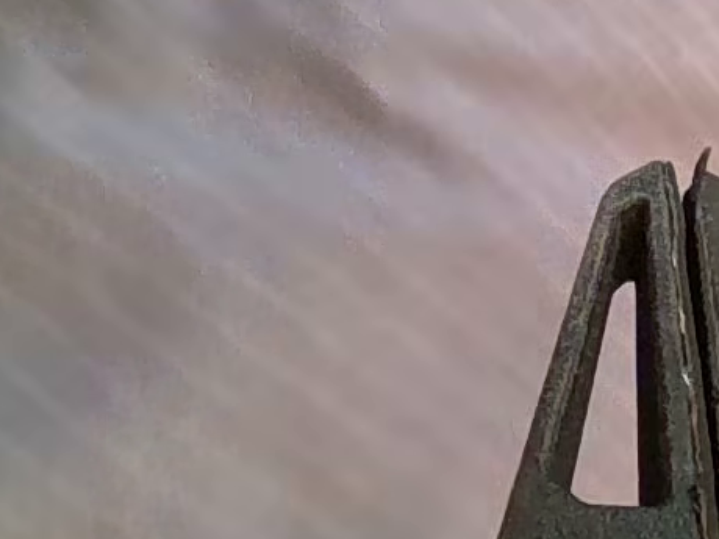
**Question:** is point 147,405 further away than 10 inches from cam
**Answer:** nope

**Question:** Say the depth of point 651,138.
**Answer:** 0.176 meters

